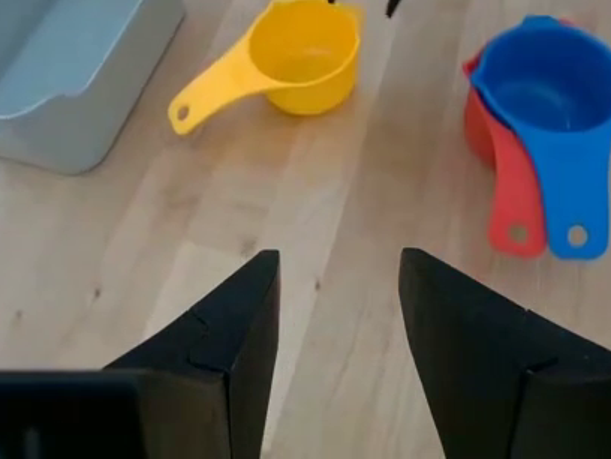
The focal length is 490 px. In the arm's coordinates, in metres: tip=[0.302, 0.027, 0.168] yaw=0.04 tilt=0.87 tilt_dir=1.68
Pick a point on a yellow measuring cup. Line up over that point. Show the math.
Yellow measuring cup: pixel (289, 62)
Where the gripper would land: (347, 389)
Gap right in the image ≈ -0.030 m
Gap up in the image ≈ 0.219 m
Image right, in the arm's axes = (cos(yaw), sin(yaw)) = (cos(0.04), sin(0.04)) = (0.999, 0.040)
Image up, in the arm's axes = (-sin(yaw), cos(yaw)) = (-0.040, 0.999)
Move = gap right · image right + gap up · image up = -0.030 · (0.999, 0.040) + 0.219 · (-0.040, 0.999) = (-0.039, 0.218) m
Goal = tip + move = (0.302, 0.027) + (-0.039, 0.218) = (0.263, 0.245) m
Distance to move = √((-0.039)² + 0.218²) = 0.221 m
Lined up before the move (within 0.02 m)? 0.221 ≥ 0.02, so no
